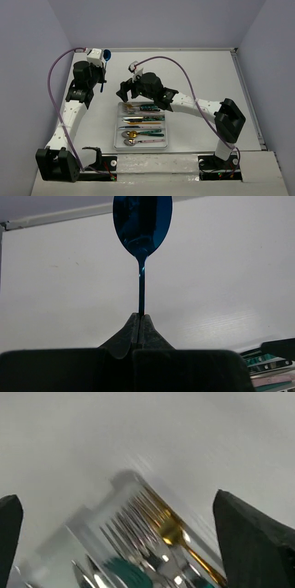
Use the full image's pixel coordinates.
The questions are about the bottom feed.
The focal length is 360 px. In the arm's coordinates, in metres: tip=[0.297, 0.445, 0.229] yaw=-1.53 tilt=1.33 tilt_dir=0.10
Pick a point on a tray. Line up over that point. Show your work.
Tray: pixel (99, 519)
Going straight down, the gripper lands at: (174, 568)
Gap right in the image ≈ -0.067 m
Gap up in the image ≈ 0.047 m
Image right, in the arm's axes = (cos(yaw), sin(yaw)) = (cos(-1.53), sin(-1.53)) = (0.041, -0.999)
Image up, in the arm's axes = (-sin(yaw), cos(yaw)) = (0.999, 0.041)
Move = gap right * image right + gap up * image up = -0.067 * (0.041, -0.999) + 0.047 * (0.999, 0.041) = (0.044, 0.069) m
Target = tip + move = (0.297, 0.445) + (0.044, 0.069) = (0.341, 0.514) m
Length of the move = sqrt(0.044^2 + 0.069^2) = 0.082 m
Lined up before the move (within 0.02 m)? 0.082 >= 0.02, so no
